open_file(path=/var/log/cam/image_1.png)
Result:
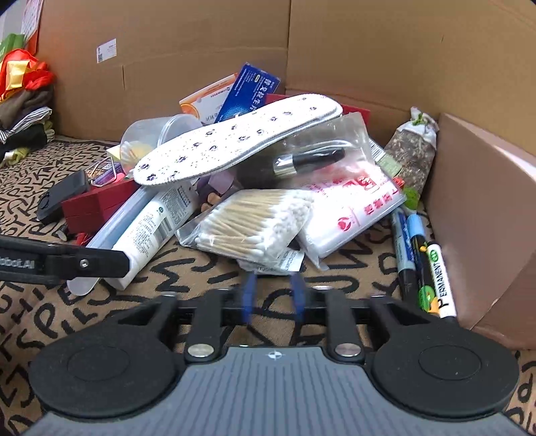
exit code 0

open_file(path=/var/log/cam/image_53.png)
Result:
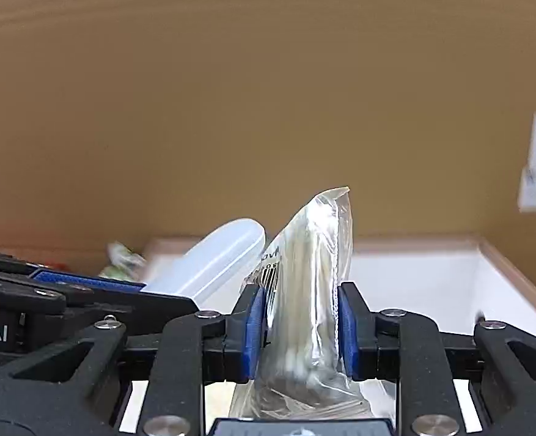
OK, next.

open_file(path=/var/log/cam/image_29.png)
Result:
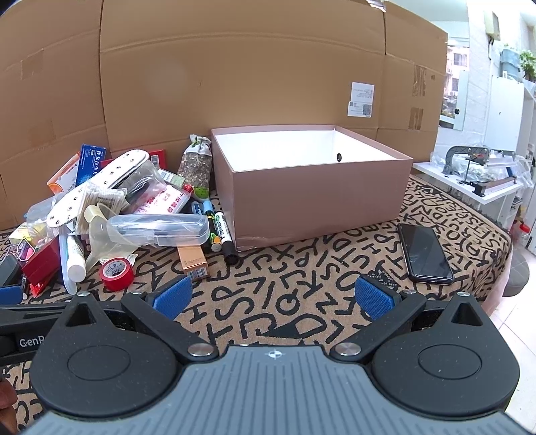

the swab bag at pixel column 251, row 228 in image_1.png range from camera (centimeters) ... 18
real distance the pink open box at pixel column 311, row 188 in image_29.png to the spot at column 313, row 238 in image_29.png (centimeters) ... 9
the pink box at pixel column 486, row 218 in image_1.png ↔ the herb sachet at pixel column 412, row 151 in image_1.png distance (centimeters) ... 15
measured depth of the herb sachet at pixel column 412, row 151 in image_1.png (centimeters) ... 26
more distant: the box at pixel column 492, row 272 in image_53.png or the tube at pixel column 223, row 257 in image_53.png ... box
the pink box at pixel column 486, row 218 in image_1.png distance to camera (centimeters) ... 14
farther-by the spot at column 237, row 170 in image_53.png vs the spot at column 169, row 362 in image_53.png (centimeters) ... 29
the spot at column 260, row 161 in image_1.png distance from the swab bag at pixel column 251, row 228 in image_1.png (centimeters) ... 8
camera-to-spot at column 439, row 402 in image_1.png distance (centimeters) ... 3
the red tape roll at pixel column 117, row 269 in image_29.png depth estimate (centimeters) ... 29
